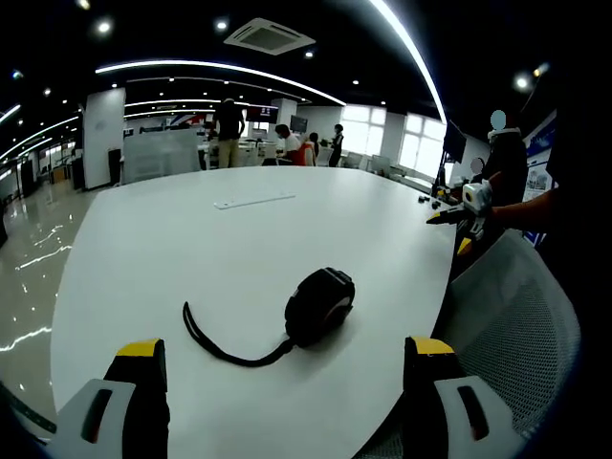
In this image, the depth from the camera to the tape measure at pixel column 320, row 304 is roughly 7.7 inches.
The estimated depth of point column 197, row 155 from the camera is 40.8 inches.
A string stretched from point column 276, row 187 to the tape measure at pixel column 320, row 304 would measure 26.2 inches.
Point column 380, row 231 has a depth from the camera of 21.5 inches.
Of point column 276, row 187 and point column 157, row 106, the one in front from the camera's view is point column 276, row 187.
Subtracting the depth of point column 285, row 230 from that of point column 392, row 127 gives 170.7 inches.
